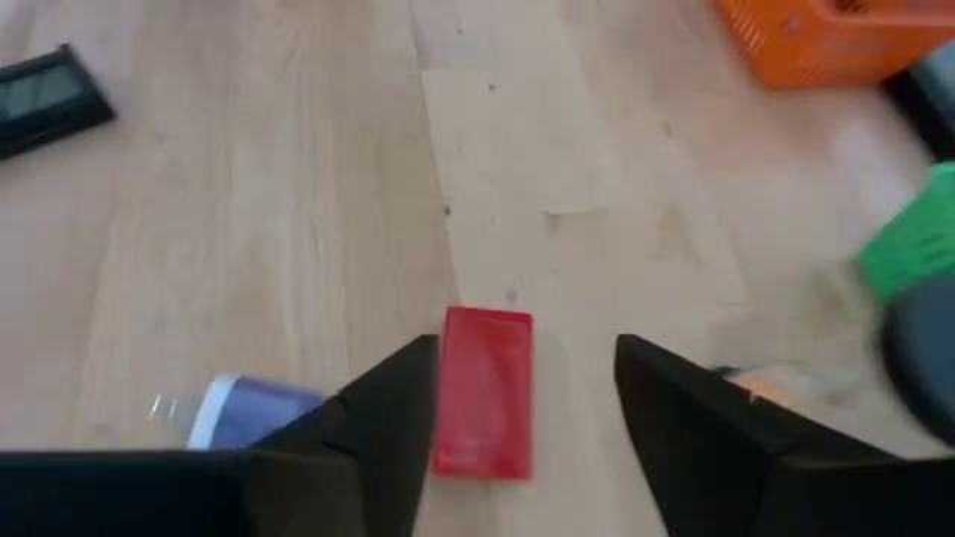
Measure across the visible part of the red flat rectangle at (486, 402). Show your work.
Actual size ≈ 5.7 cm
Opposite edges: (481, 479), (493, 311)
Apparent size = √((493 - 481)² + (479 - 311)²) = 168 px
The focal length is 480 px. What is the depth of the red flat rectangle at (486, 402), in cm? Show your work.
Distance from the camera = focal length × actual size / apparent size = 480 × 5.7 / 168 = 16.3 cm
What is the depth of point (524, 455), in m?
0.156
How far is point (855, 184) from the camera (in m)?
0.259
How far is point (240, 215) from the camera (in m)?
0.198
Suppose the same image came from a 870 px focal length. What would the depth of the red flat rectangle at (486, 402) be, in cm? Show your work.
Distance from the camera = focal length × actual size / apparent size = 870 × 5.7 / 168 = 29.5 cm
